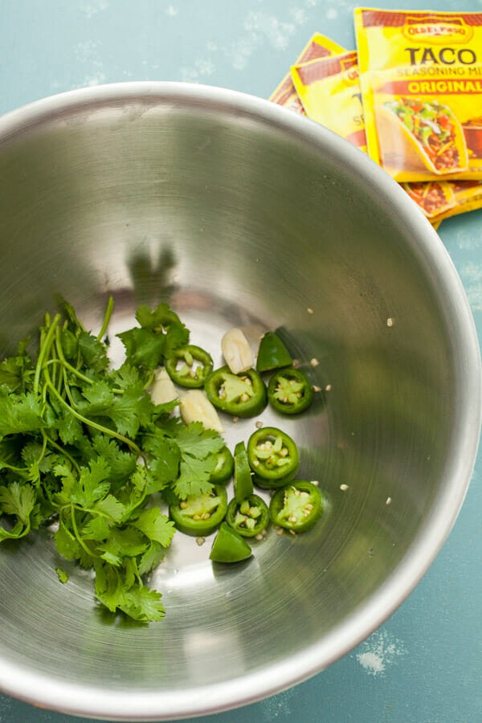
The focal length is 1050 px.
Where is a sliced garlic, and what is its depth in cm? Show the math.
Pixel: (236, 351)
Edges: (230, 328), (243, 371)
Size in pixels = √((243 - 230)² + (371 - 328)²) = 45 px
Physical size ≈ 2.3 cm
Depth = focal length · physical size / size in pixels = 1050 · 2.3 / 45 = 53.7 cm
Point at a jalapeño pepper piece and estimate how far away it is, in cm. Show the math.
Pixel: (236, 392)
Edges: (206, 381), (267, 402)
Size in pixels = √((267 - 206)² + (402 - 381)²) = 65 px
Physical size ≈ 3.3 cm
Depth = focal length · physical size / size in pixels = 1050 · 3.3 / 65 = 53.3 cm
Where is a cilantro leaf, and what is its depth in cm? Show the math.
Pixel: (196, 459)
Edges: (185, 499), (202, 424)
Size in pixels = √((202 - 185)² + (499 - 424)²) = 77 px
Physical size ≈ 3.6 cm
Depth = focal length · physical size / size in pixels = 1050 · 3.6 / 77 = 49.1 cm
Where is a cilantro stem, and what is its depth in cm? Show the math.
Pixel: (95, 423)
Edges: (46, 383), (141, 454)
Size in pixels = √((141 - 46)² + (454 - 383)²) = 119 px
Physical size ≈ 5.5 cm
Depth = focal length · physical size / size in pixels = 1050 · 5.5 / 119 = 48.5 cm
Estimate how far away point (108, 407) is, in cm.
49.1
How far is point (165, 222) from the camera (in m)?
0.539
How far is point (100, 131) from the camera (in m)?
0.494
